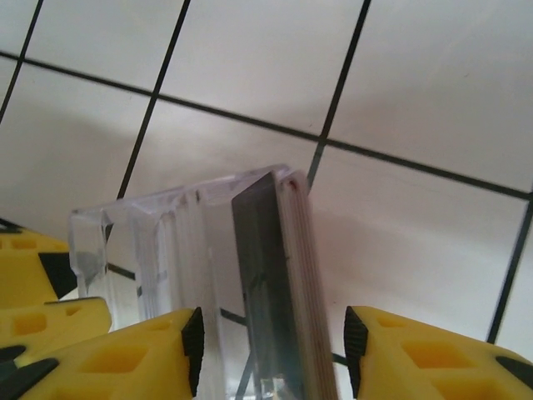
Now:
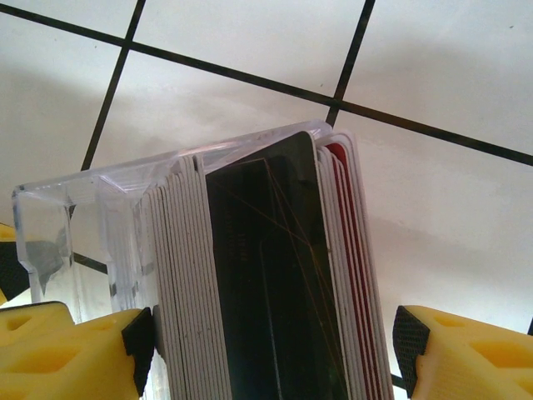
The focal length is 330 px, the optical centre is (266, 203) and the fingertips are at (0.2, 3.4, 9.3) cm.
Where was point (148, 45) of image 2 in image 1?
[171, 96]
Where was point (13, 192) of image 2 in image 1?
[69, 215]
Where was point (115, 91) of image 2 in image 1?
[145, 132]
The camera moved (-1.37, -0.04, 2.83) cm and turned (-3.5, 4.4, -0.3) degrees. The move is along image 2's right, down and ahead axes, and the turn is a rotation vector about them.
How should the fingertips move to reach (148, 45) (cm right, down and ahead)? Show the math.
Match in image 1: (171, 96)
Lens distortion: small
Without the rotation = (171, 96) rotated by (3.5, -4.4, 0.3) degrees = (141, 70)
Disparity in y = 70 - 45 = 25 px
Pixels from centre = 70 - 203 = -133 px
Depth = (focal length * move down - pixels from centre * move ahead) / disparity = (330 * (-0.04) - (-133) * 2.83) / 25 = (-13.2 - (-376.39)) / 25 = 363.19 / 25 = 14.5 cm
Right of the camera = (x - centre x) * depth / focal length = (148 - 266) * 14.5 / 330 = -5.2 cm
Down from the camera = (y - centre y) * depth / focal length = (45 - 203) * 14.5 / 330 = -6.9 cm
Offset = (right, down, depth) - fingertips = (-5.2, -6.9, 14.5) - (0.2, 3.4, 9.3) = (-5.4, -10.3, 5.2) cm
Between the fingers? no
